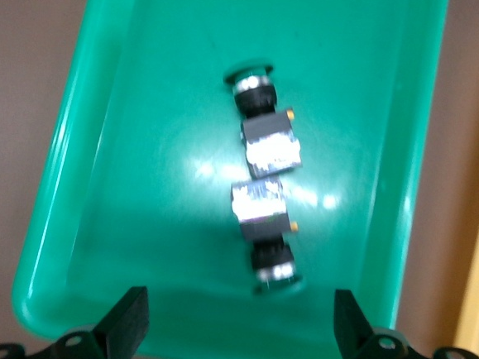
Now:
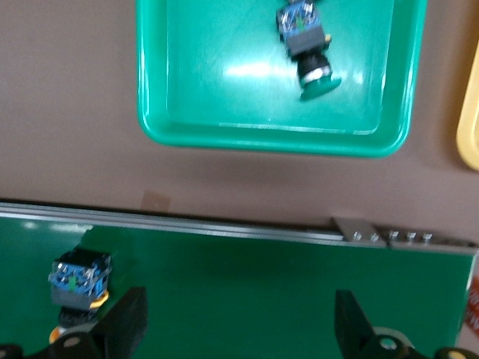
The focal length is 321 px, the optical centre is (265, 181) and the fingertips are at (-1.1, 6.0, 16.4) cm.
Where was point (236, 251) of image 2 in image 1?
out of view
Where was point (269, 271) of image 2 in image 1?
out of view
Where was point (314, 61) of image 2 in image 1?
[273, 255]
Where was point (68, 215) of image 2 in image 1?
out of view
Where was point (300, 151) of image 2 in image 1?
out of view
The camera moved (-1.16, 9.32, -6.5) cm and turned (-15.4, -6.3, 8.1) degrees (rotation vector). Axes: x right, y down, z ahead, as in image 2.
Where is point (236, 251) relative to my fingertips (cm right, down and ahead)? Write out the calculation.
In image 1: out of view, so can't triangulate
Depth ≈ 26.9 cm
Right of the camera = (x - centre x) * depth / focal length = (236 - 265) * 26.9 / 321 = -2.4 cm
Down from the camera = (y - centre y) * depth / focal length = (251 - 181) * 26.9 / 321 = 5.9 cm
Offset = (right, down, depth) - fingertips = (-2.4, 5.9, 26.9) - (-1.1, 6.0, 16.4) = (-1.3, -0.1, 10.5) cm
Is that point where the fingertips would close? no
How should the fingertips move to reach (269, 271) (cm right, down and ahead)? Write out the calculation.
In image 1: out of view, so can't triangulate
Depth ≈ 27.1 cm
Right of the camera = (x - centre x) * depth / focal length = (269 - 265) * 27.1 / 321 = 0.3 cm
Down from the camera = (y - centre y) * depth / focal length = (271 - 181) * 27.1 / 321 = 7.6 cm
Offset = (right, down, depth) - fingertips = (0.3, 7.6, 27.1) - (-1.1, 6.0, 16.4) = (1.4, 1.6, 10.7) cm
Is that point where the fingertips would close? no
